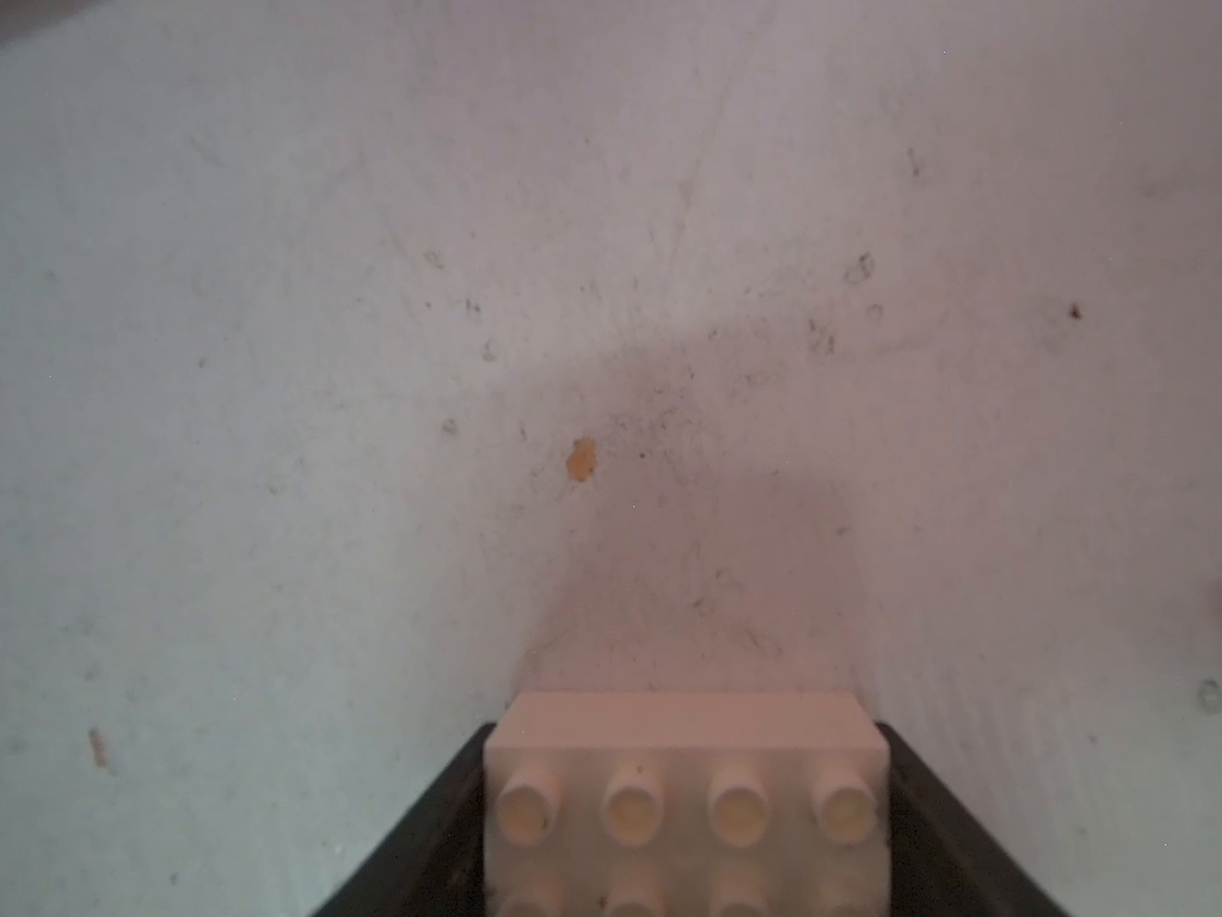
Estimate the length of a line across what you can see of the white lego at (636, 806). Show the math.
Real size ≈ 5.7 cm
Opposite edges: (488, 806), (886, 806)
Size in pixels = 886 − 488 = 398 px
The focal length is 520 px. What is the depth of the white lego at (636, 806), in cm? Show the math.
Depth = focal length × real size / size in pixels = 520 × 5.7 / 398 = 7.4 cm
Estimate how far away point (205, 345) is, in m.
0.101
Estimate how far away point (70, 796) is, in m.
0.102
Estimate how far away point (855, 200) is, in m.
0.099
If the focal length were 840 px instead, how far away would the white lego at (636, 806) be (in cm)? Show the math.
Depth = focal length × real size / size in pixels = 840 × 5.7 / 398 = 12.0 cm
